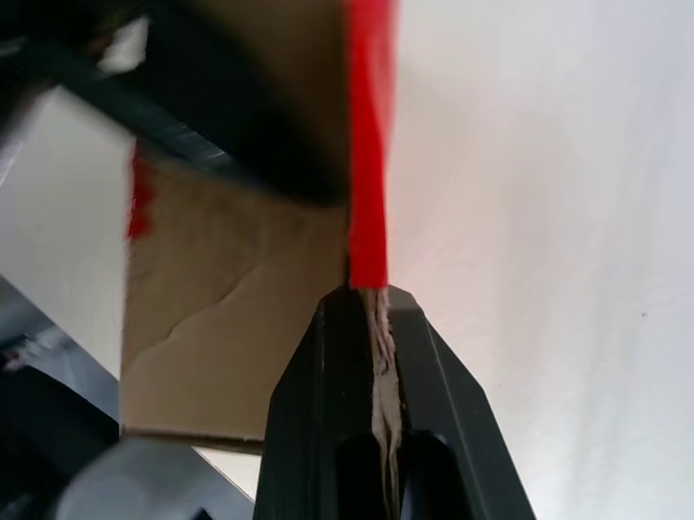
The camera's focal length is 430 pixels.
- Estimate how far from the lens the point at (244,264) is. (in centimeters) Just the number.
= 12.3
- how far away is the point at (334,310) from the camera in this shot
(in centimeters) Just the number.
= 7.4
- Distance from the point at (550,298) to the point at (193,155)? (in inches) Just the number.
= 6.1
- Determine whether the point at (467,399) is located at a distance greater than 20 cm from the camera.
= no
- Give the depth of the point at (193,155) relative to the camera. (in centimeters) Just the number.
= 8.8
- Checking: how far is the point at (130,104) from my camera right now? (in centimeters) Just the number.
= 8.7
